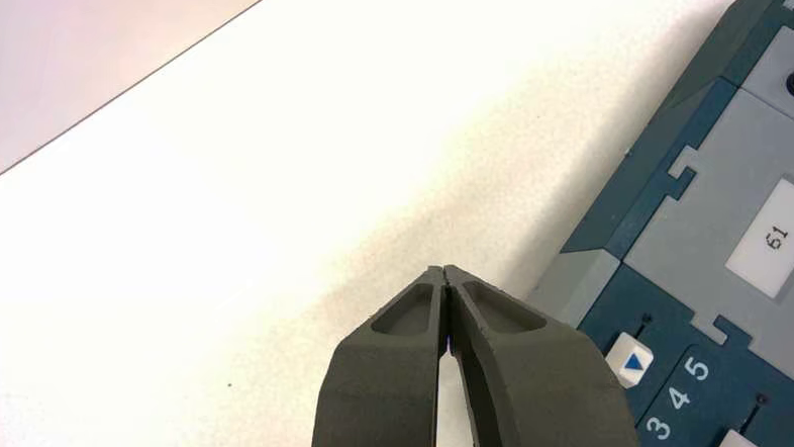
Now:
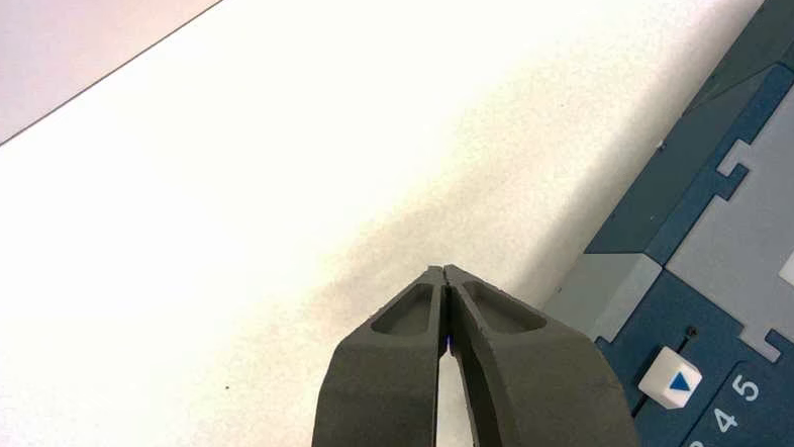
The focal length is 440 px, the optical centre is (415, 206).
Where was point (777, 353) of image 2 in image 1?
[724, 336]
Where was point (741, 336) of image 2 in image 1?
[692, 321]
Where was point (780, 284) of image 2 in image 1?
[726, 274]
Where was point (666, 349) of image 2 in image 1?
[624, 334]
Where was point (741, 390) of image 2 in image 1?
[693, 371]
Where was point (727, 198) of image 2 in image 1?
[678, 198]
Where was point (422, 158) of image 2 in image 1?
[410, 167]
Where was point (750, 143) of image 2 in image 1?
[696, 148]
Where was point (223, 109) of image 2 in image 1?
[225, 126]
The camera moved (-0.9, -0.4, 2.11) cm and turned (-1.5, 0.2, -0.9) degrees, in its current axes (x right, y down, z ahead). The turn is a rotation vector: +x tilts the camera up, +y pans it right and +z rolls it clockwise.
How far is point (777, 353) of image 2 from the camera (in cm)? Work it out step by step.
Same point in image 1: (724, 336)
Lens distortion: small
Without the rotation = (724, 336) rotated by (1.5, -0.2, 0.9) degrees = (717, 328)
Shift in x = 717 - 777 = -60 px
Pixels from centre = 717 - 415 = 302 px
Depth = (focal length × move right - pixels from centre × move ahead) / shift = (440 × (-0.9) - 302 × 2.11) / (-60) = (-396 - 637.22) / (-60) = -1033.22 / (-60) = 17.2 cm
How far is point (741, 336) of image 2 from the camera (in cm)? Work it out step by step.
Same point in image 1: (692, 321)
Lens distortion: small
Without the rotation = (692, 321) rotated by (1.5, -0.2, 0.9) degrees = (686, 313)
Shift in x = 686 - 741 = -55 px
Pixels from centre = 686 - 415 = 271 px
Depth = (focal length × move right - pixels from centre × move ahead) / shift = (440 × (-0.9) - 271 × 2.11) / (-55) = (-396 - 571.81) / (-55) = -967.81 / (-55) = 17.6 cm
